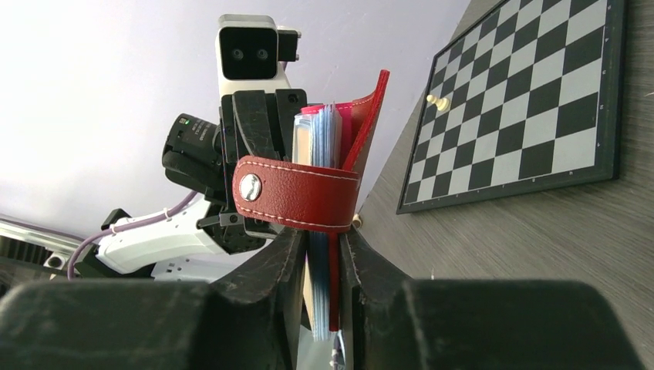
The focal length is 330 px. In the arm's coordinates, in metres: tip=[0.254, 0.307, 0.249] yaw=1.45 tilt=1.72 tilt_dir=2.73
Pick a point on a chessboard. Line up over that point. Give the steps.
Chessboard: at (520, 139)
Spot straight below the gripper: (633, 355)
Offset right in the image ~ 0.055 m (measured parallel to the ground, though from here the point appears left of the landing spot)
Offset up in the image ~ 0.205 m
Image right, in the arm's axes = (cos(yaw), sin(yaw)) = (cos(1.45), sin(1.45)) = (0.121, 0.993)
Image up, in the arm's axes = (-sin(yaw), cos(yaw)) = (-0.993, 0.121)
Move = offset right * image right + offset up * image up = 0.055 * (0.121, 0.993) + 0.205 * (-0.993, 0.121) = (-0.197, 0.079) m
New position = tip + move = (0.254, 0.307) + (-0.197, 0.079) = (0.057, 0.386) m
Length of the move = sqrt((-0.197)**2 + 0.079**2) = 0.212 m
Lined up before the move (within 0.02 m)? 0.212 >= 0.02, so no
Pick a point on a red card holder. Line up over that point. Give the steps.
Red card holder: at (303, 198)
Spot straight below the gripper: (633, 355)
Offset right in the image ~ 0.026 m (measured parallel to the ground, though from here the point appears left of the landing spot)
Offset up in the image ~ -0.029 m (measured parallel to the ground, though from here the point appears above the landing spot)
Image right, in the arm's axes = (cos(yaw), sin(yaw)) = (cos(1.45), sin(1.45)) = (0.121, 0.993)
Image up, in the arm's axes = (-sin(yaw), cos(yaw)) = (-0.993, 0.121)
Move = offset right * image right + offset up * image up = 0.026 * (0.121, 0.993) + (-0.029) * (-0.993, 0.121) = (0.032, 0.022) m
New position = tip + move = (0.254, 0.307) + (0.032, 0.022) = (0.286, 0.329) m
Length of the move = sqrt(0.032**2 + 0.022**2) = 0.039 m
Lined up before the move (within 0.02 m)? 0.039 >= 0.02, so no
